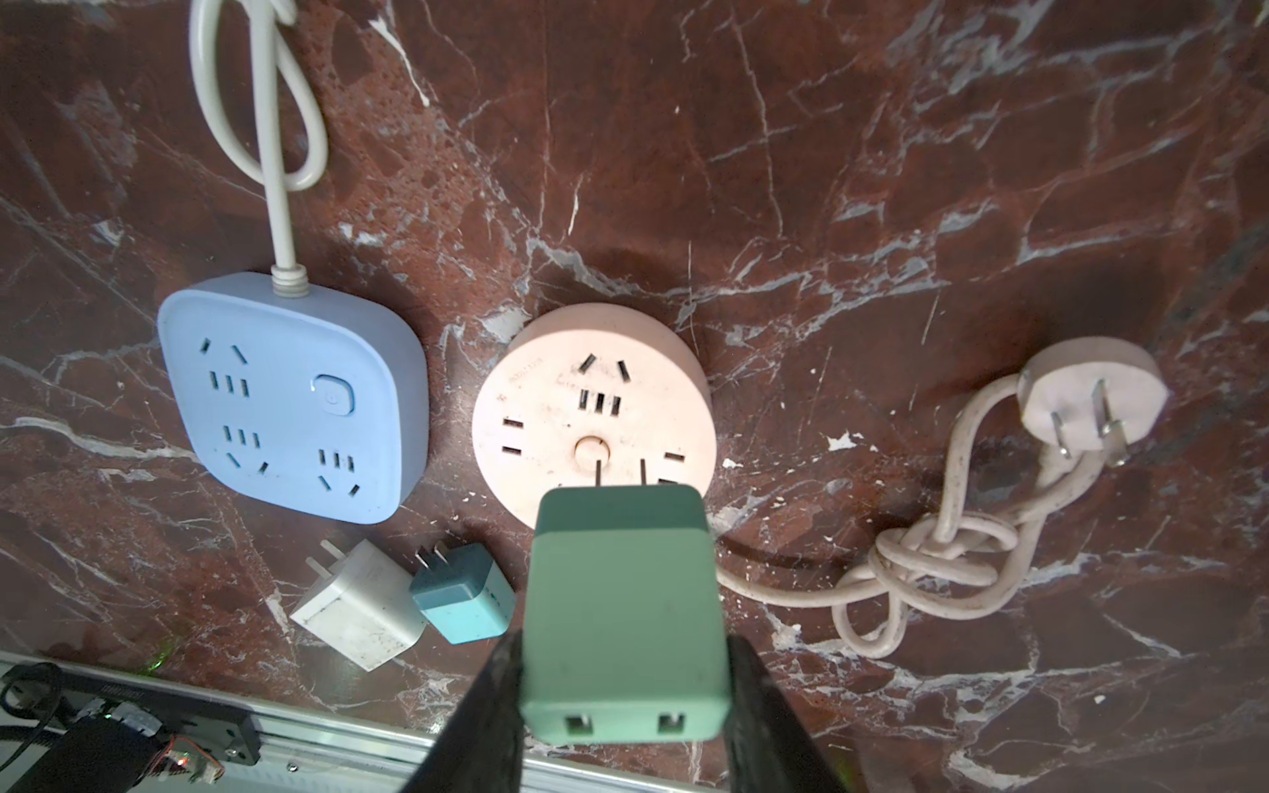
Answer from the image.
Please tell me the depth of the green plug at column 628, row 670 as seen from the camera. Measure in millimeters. From the viewpoint of this photo, the green plug at column 628, row 670 is 82 millimeters away.
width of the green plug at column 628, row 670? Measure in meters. The green plug at column 628, row 670 measures 0.039 meters across.
